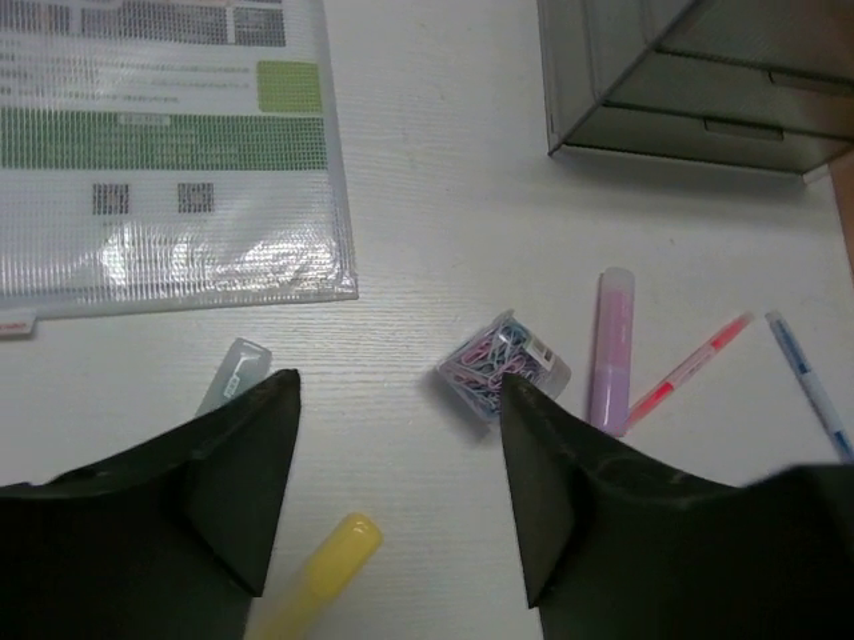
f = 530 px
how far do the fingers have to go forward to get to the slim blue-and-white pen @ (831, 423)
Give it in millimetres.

112 mm in the pointing direction.

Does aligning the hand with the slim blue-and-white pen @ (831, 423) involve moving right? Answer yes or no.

Yes

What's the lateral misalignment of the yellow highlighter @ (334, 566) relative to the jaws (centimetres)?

From here, 3.8 cm to the left.

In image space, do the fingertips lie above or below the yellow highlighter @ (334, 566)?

The fingertips appear above the yellow highlighter @ (334, 566) in the 2D image.

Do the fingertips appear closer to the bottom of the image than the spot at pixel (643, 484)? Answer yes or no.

No.

